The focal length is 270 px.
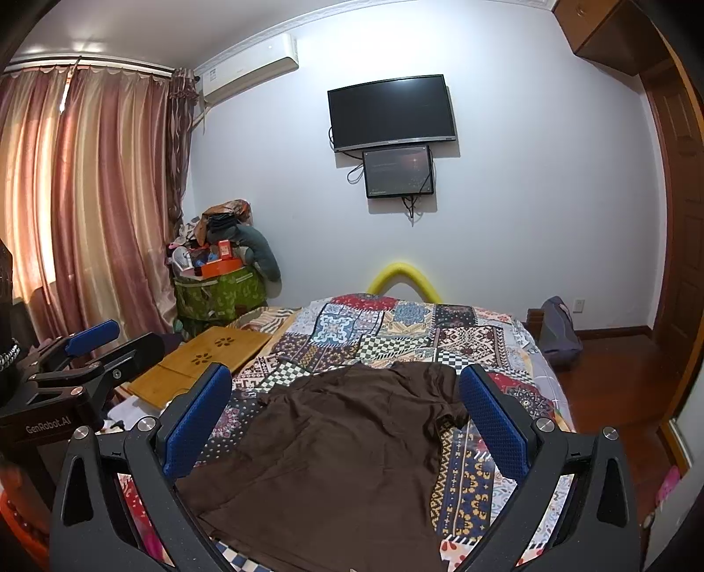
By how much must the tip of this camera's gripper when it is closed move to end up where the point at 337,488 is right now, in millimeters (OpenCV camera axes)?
(-9, 210, 148)

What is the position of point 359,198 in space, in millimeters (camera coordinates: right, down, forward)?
(98, -569, 1604)

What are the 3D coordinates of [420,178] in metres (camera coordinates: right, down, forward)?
(0.425, -0.628, 1.381)

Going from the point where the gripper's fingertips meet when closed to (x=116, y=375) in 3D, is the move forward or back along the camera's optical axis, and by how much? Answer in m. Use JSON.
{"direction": "back", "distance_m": 0.027}

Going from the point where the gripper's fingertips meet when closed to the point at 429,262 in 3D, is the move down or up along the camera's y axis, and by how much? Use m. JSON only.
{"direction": "up", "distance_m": 0.210}

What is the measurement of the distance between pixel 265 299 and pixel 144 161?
1479mm

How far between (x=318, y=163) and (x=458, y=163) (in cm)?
86.4

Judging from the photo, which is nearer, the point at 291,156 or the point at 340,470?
the point at 340,470

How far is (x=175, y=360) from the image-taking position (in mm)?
831

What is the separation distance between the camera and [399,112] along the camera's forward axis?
1.287 metres

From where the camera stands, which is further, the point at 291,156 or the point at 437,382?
the point at 291,156

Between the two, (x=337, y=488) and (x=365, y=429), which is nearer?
(x=337, y=488)

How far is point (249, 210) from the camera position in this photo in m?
1.830

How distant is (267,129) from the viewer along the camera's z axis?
64.37 inches

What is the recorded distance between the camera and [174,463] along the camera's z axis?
60 mm

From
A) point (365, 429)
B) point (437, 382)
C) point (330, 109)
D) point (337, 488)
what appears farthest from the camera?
point (330, 109)

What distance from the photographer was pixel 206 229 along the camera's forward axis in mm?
1744

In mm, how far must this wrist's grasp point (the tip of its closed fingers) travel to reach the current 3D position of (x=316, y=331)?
781

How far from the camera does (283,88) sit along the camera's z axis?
1499 millimetres

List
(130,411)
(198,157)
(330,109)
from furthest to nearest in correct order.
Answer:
(198,157) > (330,109) > (130,411)

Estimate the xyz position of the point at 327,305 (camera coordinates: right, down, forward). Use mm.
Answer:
(-59, 51, 993)

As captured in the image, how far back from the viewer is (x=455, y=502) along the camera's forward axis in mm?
249

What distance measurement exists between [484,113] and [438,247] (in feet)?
2.936

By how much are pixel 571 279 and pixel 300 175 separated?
1922 mm

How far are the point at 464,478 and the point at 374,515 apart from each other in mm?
143

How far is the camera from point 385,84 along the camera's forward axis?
1248mm

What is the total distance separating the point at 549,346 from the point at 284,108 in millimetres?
2210
